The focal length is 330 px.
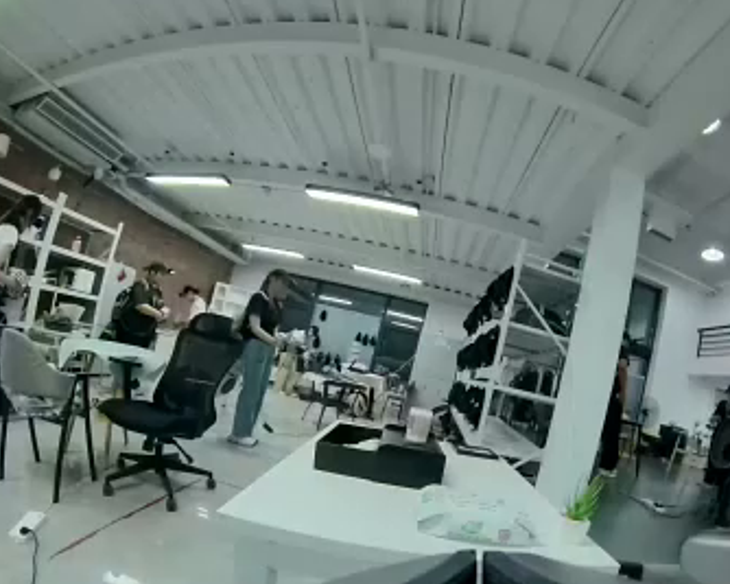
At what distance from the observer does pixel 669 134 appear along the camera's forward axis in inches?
57.18

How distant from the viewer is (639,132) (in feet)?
5.354

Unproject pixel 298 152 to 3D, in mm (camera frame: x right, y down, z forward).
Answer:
(-764, -1534, 3843)

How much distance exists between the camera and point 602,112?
1.655 metres

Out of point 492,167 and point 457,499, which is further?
point 492,167

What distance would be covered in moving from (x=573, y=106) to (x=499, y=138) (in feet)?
2.934

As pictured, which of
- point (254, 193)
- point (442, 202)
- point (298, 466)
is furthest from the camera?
point (254, 193)

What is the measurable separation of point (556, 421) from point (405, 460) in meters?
1.623

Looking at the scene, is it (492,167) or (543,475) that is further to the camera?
(492,167)

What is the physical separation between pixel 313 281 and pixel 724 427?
5.658m

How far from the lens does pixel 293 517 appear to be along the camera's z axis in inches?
16.40

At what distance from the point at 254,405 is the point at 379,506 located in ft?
9.585

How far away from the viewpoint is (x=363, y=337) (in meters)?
5.345

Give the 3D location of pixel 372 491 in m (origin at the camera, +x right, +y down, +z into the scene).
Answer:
(-0.004, 0.362, 0.548)

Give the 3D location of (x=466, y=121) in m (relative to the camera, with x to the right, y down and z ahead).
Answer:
(0.724, -1.407, 2.587)

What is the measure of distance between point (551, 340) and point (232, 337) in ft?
7.273

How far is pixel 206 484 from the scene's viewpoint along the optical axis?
1.996 m

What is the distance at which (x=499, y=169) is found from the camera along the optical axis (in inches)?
117.45

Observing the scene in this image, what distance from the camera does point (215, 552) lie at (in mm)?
1294

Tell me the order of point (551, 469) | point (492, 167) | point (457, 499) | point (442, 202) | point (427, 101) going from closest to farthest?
1. point (457, 499)
2. point (551, 469)
3. point (427, 101)
4. point (492, 167)
5. point (442, 202)

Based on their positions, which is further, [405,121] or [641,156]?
[405,121]

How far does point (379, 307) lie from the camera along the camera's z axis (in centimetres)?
542.7

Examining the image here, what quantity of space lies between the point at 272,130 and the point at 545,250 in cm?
322.4
